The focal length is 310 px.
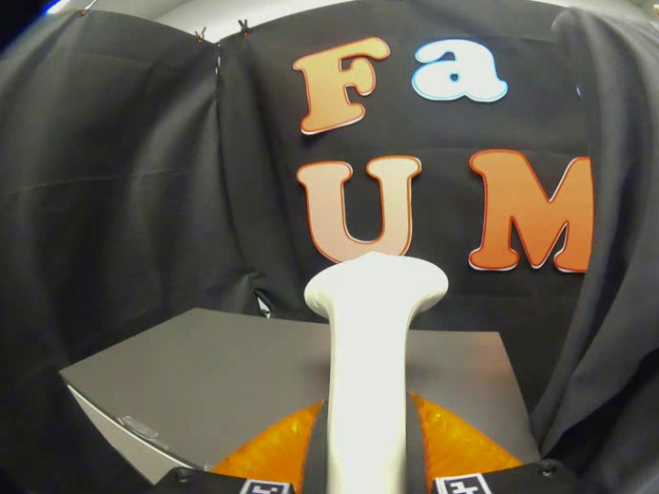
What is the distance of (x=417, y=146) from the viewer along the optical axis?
2.371 feet

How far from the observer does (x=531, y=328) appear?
0.63 metres

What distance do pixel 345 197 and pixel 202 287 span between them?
0.51m

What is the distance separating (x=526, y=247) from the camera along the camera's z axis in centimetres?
62.5

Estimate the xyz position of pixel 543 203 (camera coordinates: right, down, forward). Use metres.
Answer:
(0.490, -0.129, 0.594)

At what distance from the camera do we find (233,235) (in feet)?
3.20

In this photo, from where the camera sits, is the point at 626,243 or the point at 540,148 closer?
the point at 626,243

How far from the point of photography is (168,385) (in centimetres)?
26.8

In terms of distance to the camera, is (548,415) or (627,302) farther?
(548,415)

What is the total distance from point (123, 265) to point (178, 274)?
0.581 feet

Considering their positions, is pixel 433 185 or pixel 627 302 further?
pixel 433 185

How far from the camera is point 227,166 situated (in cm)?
91.9

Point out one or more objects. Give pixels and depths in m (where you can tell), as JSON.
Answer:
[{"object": "steamer", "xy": [369, 376]}, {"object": "counter", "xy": [204, 376], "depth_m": 0.291}]

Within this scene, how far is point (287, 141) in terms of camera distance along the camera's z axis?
0.88 m

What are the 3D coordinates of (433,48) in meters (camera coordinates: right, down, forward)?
(0.265, -0.659, 0.673)

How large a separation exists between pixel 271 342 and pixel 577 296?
70.3cm

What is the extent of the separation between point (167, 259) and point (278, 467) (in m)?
0.81

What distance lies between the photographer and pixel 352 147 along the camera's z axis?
0.80 m
